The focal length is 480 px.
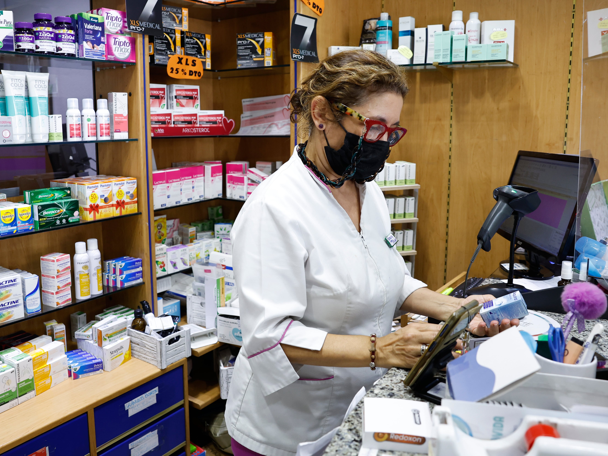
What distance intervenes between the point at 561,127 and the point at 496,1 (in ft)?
3.21

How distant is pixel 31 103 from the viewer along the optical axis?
7.33 feet

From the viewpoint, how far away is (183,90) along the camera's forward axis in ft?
10.2

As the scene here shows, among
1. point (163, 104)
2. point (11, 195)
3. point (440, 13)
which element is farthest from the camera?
point (440, 13)

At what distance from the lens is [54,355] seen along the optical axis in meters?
2.28

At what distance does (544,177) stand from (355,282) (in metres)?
1.56

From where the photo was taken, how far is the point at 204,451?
2.83 m

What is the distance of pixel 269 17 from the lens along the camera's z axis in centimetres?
353

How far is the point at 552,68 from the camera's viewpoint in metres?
3.19

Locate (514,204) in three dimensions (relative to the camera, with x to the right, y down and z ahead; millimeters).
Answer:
(850, -94, 1949)

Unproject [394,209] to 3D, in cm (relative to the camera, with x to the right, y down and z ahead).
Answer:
(66, -14, 350)

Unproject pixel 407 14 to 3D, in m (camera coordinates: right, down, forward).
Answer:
(0.79, -1.64, 3.71)

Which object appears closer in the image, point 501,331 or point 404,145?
point 501,331

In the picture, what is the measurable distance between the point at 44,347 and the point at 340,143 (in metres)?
1.77

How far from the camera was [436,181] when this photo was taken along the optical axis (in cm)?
377

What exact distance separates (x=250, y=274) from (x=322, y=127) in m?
0.53

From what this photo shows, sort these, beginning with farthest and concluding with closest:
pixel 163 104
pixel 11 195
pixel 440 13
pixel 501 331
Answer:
pixel 440 13 → pixel 163 104 → pixel 11 195 → pixel 501 331

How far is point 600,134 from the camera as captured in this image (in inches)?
55.6

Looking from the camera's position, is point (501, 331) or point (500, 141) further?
point (500, 141)

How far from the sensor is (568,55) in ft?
10.3

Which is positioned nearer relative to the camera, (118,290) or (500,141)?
(118,290)

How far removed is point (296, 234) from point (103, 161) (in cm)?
195

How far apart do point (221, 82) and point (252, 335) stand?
2838 millimetres
